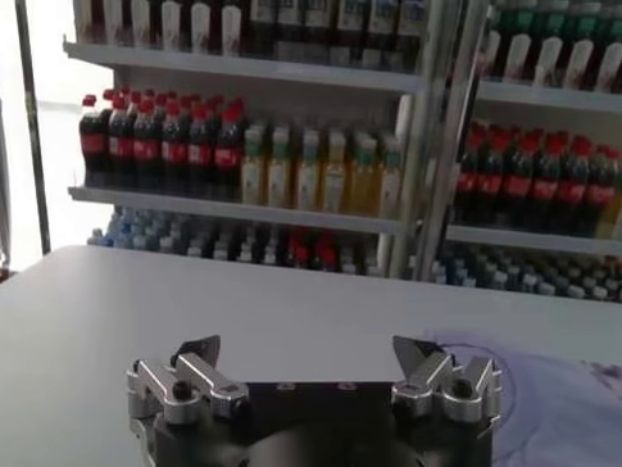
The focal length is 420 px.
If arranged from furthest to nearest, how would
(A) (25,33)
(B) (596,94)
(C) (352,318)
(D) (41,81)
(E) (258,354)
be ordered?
(D) (41,81), (B) (596,94), (A) (25,33), (C) (352,318), (E) (258,354)

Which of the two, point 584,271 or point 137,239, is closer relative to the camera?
point 137,239

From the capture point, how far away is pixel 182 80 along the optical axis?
133.6 centimetres

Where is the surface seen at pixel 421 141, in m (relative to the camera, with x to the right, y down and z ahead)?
(0.277, -0.231, 1.085)

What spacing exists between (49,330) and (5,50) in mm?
1725

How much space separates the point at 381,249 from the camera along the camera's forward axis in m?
1.397

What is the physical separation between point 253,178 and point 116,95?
43.7 centimetres

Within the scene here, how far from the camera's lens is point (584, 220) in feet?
3.805

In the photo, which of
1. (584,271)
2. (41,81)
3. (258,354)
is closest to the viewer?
(258,354)

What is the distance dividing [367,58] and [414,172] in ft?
1.004

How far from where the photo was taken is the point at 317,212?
1.112 meters

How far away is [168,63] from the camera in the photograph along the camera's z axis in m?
1.025

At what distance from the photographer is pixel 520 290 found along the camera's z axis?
118.9 centimetres

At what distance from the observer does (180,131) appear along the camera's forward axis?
3.487 feet

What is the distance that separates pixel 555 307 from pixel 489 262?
716 mm

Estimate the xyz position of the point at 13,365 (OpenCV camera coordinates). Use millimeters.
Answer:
(-268, 118, 358)

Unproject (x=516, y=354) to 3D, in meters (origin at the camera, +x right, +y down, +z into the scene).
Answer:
(0.228, 0.135, 0.480)

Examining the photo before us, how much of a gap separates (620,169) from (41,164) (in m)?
1.472

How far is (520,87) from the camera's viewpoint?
3.406ft

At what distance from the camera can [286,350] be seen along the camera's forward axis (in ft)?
1.417

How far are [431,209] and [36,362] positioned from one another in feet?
2.799

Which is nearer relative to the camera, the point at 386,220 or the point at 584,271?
the point at 386,220
